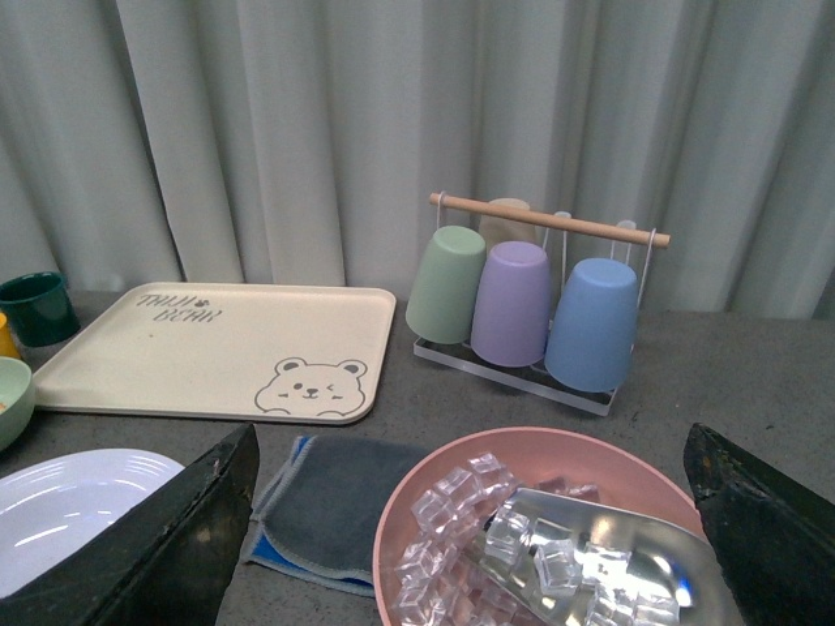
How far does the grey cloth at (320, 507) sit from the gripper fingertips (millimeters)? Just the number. 352
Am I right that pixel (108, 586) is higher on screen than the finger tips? no
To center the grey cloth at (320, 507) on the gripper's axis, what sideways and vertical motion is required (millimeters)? left by 87 / down by 270
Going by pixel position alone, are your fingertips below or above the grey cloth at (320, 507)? above
